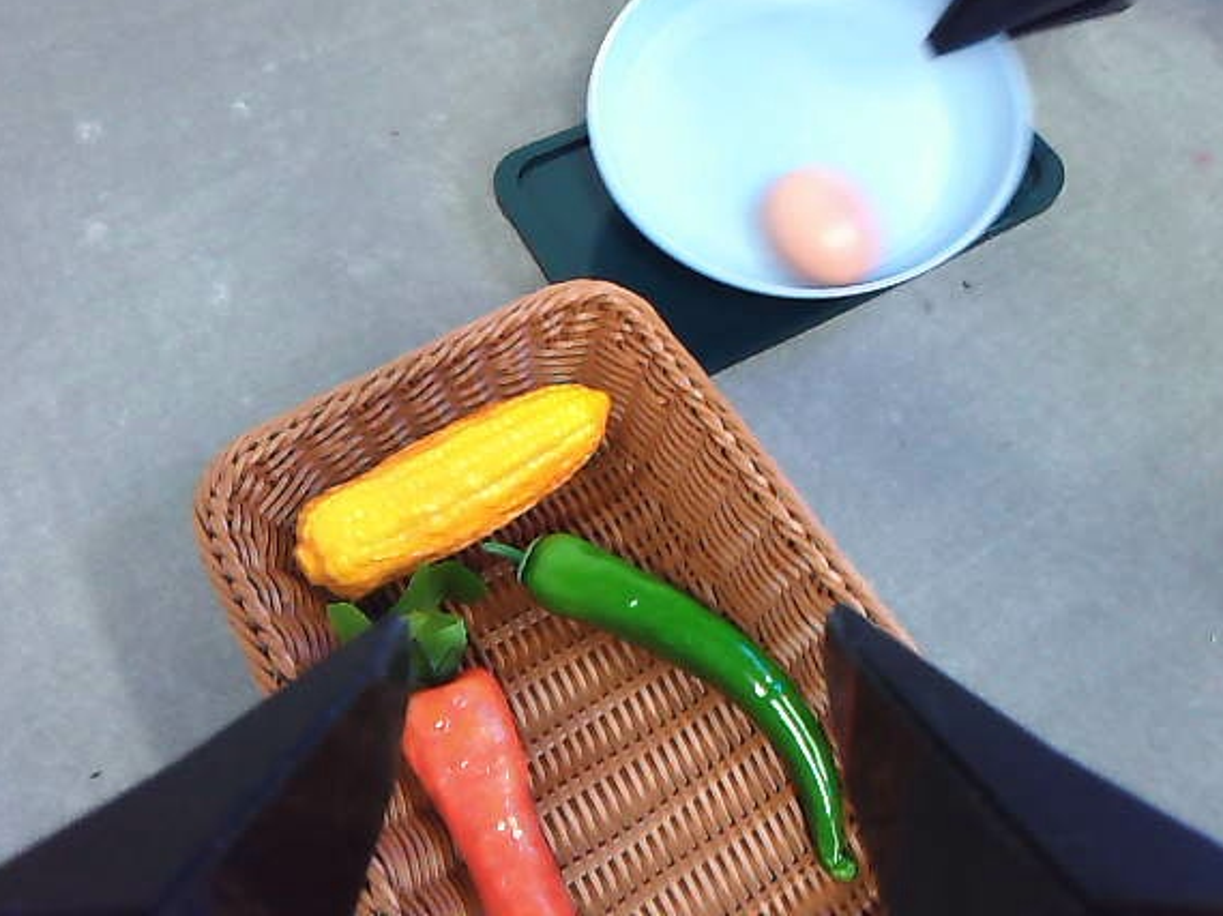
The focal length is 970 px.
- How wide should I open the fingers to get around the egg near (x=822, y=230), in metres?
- Edge to edge, the egg near (x=822, y=230) spans 0.054 metres.
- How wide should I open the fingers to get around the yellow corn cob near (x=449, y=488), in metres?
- Edge to edge, the yellow corn cob near (x=449, y=488) spans 0.045 metres.
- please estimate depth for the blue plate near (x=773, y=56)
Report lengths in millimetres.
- The blue plate near (x=773, y=56) lies at roughly 549 millimetres from the camera.
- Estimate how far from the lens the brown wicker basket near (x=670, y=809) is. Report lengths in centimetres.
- From where the picture was taken, the brown wicker basket near (x=670, y=809) is about 36.8 centimetres away.
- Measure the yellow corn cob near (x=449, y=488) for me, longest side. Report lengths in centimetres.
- Judging from the image, the yellow corn cob near (x=449, y=488) is about 13.7 centimetres long.
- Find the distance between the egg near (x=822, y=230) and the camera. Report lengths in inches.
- Along the camera's viewing axis, the egg near (x=822, y=230) is 18.9 inches out.
